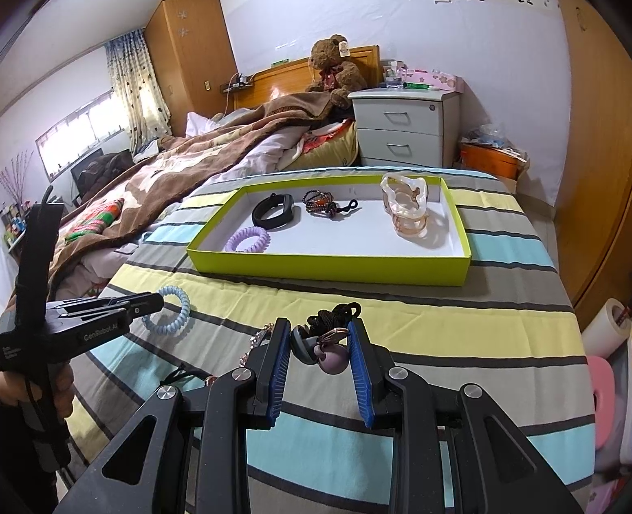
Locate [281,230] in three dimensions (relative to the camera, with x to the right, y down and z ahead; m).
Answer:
(-0.040, -0.031, 0.293)

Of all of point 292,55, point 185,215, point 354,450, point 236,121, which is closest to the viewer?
point 354,450

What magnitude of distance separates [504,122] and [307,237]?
1291 millimetres

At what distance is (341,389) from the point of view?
0.147 m

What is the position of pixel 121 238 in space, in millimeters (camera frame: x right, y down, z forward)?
(-509, -52, 511)

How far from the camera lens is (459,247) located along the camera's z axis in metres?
0.199

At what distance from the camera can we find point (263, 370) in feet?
0.262

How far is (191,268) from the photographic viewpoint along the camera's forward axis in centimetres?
27.5

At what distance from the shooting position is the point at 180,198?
0.640 metres

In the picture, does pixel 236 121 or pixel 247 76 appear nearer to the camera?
pixel 236 121

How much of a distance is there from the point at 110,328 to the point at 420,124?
3.385 ft

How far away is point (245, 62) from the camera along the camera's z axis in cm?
168.1

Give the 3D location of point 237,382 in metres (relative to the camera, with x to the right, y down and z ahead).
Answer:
(-0.026, 0.041, 0.072)

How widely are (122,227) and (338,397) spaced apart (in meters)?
0.760

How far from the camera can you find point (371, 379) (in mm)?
74

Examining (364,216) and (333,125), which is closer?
(364,216)

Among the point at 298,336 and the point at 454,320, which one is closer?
the point at 298,336

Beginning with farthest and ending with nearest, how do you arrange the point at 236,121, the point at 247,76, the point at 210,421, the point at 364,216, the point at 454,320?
1. the point at 247,76
2. the point at 236,121
3. the point at 364,216
4. the point at 454,320
5. the point at 210,421

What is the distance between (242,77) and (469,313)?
2.267m

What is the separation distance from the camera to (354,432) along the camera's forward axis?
0.123 metres

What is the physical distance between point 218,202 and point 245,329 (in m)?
0.285

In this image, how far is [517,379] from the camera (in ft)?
0.375

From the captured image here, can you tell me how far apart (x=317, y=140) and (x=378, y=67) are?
0.646 m
